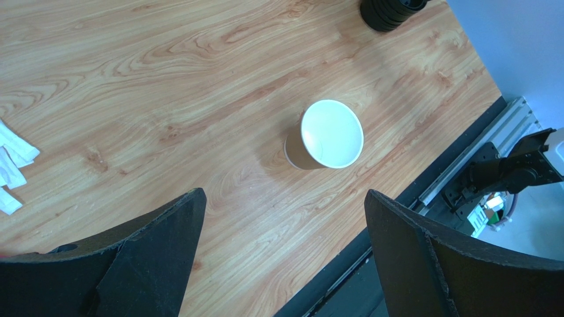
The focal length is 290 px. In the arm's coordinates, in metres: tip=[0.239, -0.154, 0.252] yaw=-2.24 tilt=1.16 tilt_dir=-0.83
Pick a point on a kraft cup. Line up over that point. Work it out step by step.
Kraft cup: pixel (324, 142)
Where the gripper would land: (217, 219)
Offset right in the image ≈ 0.138 m
Offset up in the image ≈ 0.112 m
Image right, in the arm's axes = (cos(yaw), sin(yaw)) = (cos(-2.24), sin(-2.24)) = (-0.620, -0.784)
Image up, in the arm's axes = (-sin(yaw), cos(yaw)) = (0.784, -0.620)
Move = offset right × image right + offset up × image up = 0.138 × (-0.620, -0.784) + 0.112 × (0.784, -0.620) = (0.002, -0.178) m
Goal = tip + move = (0.239, -0.154) + (0.002, -0.178) = (0.241, -0.332) m
Length of the move = √(0.002² + (-0.178)²) = 0.178 m
Lined up before moving (within 0.02 m)? 0.178 ≥ 0.02, so no
